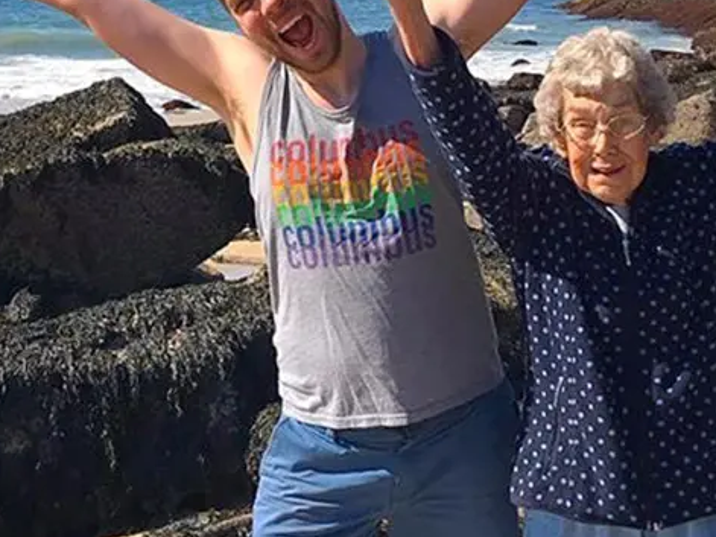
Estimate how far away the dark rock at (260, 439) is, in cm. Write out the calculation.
Edge pixels: (278, 402), (251, 483)
Physical span ≈ 30.8 cm
Span in the image = √((278 − 251)² + (483 − 402)²) = 85 px
Focal length ≈ 1610 px
Distance from the camera = focal length × physical span ÷ span in the image = 1610 × 30.8 ÷ 85 = 583.4 cm
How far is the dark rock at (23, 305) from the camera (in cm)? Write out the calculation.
Edge pixels: (4, 307), (46, 307)
Physical span ≈ 21.7 cm
Span in the image = 46 − 4 = 42 px
Distance from the camera = focal length × physical span ÷ span in the image = 1610 × 21.7 ÷ 42 = 831.8 cm
